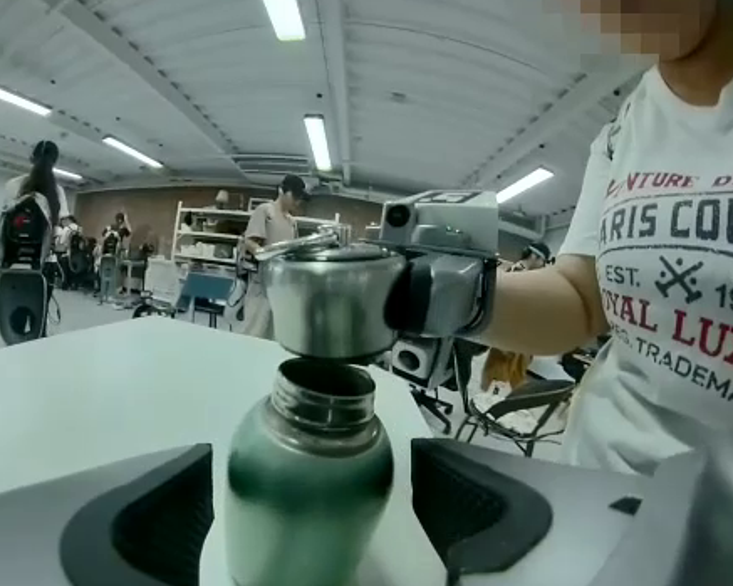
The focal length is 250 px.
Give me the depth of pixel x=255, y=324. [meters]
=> 1.710
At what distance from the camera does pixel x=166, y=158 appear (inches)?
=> 138.3
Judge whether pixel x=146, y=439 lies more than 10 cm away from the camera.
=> Yes.
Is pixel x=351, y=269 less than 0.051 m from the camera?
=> No.
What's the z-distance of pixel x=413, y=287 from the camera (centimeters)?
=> 8.3
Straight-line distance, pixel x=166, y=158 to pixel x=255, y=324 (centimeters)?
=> 430.3
